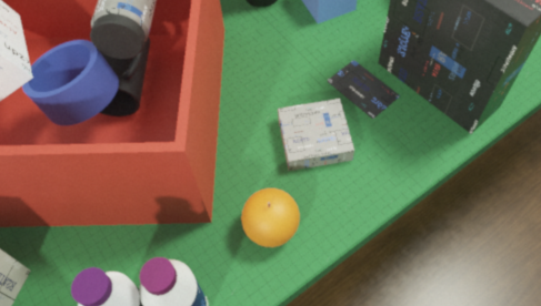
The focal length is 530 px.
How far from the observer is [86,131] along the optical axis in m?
0.692

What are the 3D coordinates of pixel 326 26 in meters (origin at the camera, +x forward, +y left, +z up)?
(0.767, -0.081, 0.187)

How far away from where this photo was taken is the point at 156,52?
2.469 ft

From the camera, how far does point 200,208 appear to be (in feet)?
1.936

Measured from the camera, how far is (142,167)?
0.506m

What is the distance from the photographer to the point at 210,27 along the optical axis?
636 mm

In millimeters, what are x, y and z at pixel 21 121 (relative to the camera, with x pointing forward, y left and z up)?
(705, 327, 43)

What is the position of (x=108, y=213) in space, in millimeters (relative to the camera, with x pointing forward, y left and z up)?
(601, 180, -66)

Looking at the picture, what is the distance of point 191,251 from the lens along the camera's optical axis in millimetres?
610

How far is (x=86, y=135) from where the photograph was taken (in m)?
0.689

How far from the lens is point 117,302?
46.2 centimetres

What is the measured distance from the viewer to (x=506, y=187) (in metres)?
1.327
